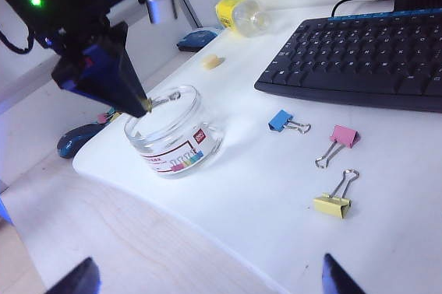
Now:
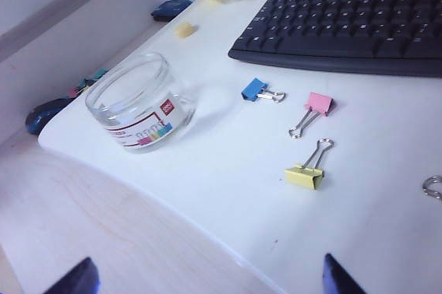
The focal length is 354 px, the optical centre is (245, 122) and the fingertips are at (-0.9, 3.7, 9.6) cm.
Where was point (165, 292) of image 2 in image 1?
out of view
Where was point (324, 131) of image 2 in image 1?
[349, 162]
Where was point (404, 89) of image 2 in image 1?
[425, 125]
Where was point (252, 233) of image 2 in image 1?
[283, 258]
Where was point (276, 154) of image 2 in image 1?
[303, 183]
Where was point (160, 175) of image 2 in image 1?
[192, 200]
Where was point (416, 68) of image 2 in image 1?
[436, 105]
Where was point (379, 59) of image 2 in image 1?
[400, 95]
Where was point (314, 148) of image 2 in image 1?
[340, 179]
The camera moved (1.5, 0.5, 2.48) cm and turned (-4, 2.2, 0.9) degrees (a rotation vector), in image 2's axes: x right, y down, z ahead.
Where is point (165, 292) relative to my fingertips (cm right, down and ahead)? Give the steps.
In image 1: out of view, so can't triangulate
Depth by eye ~ 32.1 cm
Right of the camera = (x - centre x) * depth / focal length = (165 - 245) * 32.1 / 354 = -7.3 cm
Down from the camera = (y - centre y) * depth / focal length = (292 - 122) * 32.1 / 354 = 15.4 cm
From the fingertips = (right, down, depth) - fingertips = (-7.3, 15.4, 32.1) - (-0.9, 3.7, 9.6) = (-6.4, 11.7, 22.5) cm
Between the fingers? no
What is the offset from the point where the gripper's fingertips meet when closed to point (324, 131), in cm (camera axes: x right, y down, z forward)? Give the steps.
In image 1: (349, 162)
Lens distortion: small
With the camera's turn undone = (349, 162) rotated by (4, -2.2, -0.9) degrees = (334, 135)
Disparity in x = 334 - 324 = 10 px
Pixels from centre = 334 - 245 = 89 px
Depth = (focal length * move right - pixels from centre * move ahead) / disparity = (354 * 1.5 - 89 * 2.48) / 10 = (531 - 220.72) / 10 = 310.28 / 10 = 31.0 cm
Right of the camera = (x - centre x) * depth / focal length = (324 - 245) * 31.0 / 354 = 6.9 cm
Down from the camera = (y - centre y) * depth / focal length = (131 - 122) * 31.0 / 354 = 0.8 cm
From the fingertips = (right, down, depth) - fingertips = (6.9, 0.8, 31.0) - (-0.9, 3.7, 9.6) = (7.8, -2.9, 21.4) cm
Between the fingers? no
